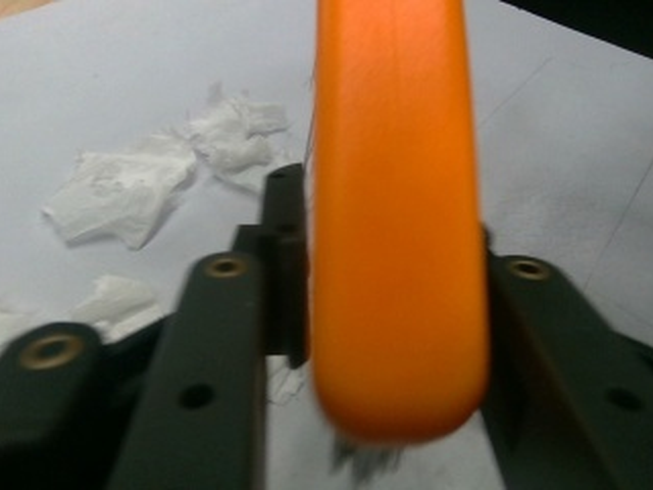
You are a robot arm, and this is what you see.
**Compute the depth of the spot at (227, 45) in camera coordinates.**
0.301 metres from the camera.

**what depth is the spot at (129, 358) at**
The depth is 0.071 metres.

**How far is the spot at (392, 262) from where the picture was taken?**
Estimated at 0.073 metres.

**What depth does the camera see the spot at (201, 415) at?**
I'd estimate 0.052 metres.

